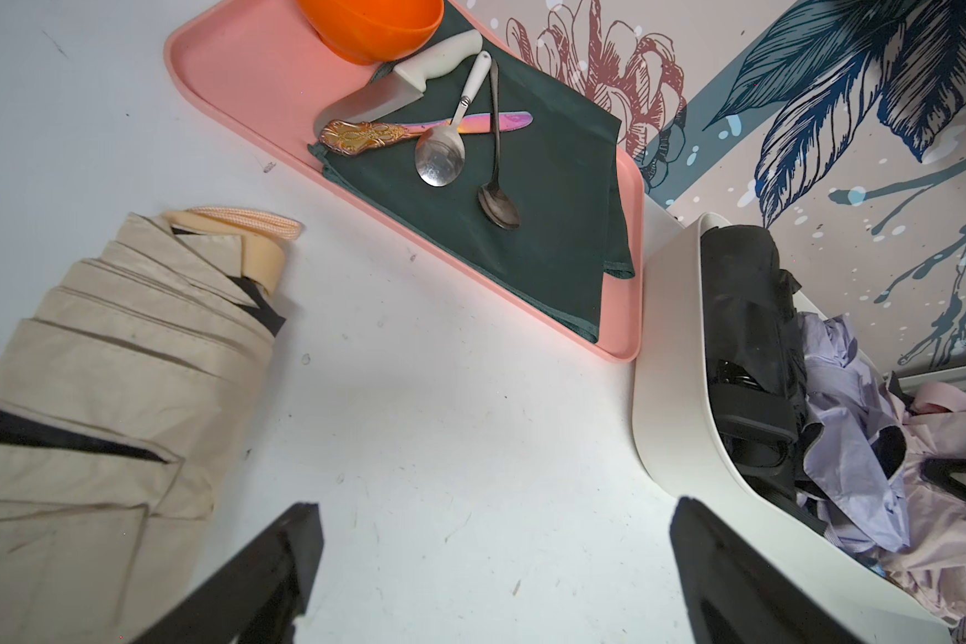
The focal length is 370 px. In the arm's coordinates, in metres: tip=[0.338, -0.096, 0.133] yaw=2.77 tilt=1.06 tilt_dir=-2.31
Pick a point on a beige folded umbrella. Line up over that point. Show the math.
Beige folded umbrella: at (118, 355)
Where the gripper would land: (367, 514)
Gap right in the image ≈ -0.103 m
Gap up in the image ≈ 0.046 m
Image right, in the arm's axes = (cos(yaw), sin(yaw)) = (cos(2.77), sin(2.77)) = (-0.932, 0.363)
Image up, in the arm's axes = (-sin(yaw), cos(yaw)) = (-0.363, -0.932)
Move = gap right × image right + gap up × image up = -0.103 × (-0.932, 0.363) + 0.046 × (-0.363, -0.932) = (0.079, -0.080) m
Target = tip + move = (0.338, -0.096) + (0.079, -0.080) = (0.417, -0.176) m
Distance to move = √(0.079² + (-0.080)²) = 0.112 m
Lined up before moving (within 0.02 m)? 0.112 ≥ 0.02, so no
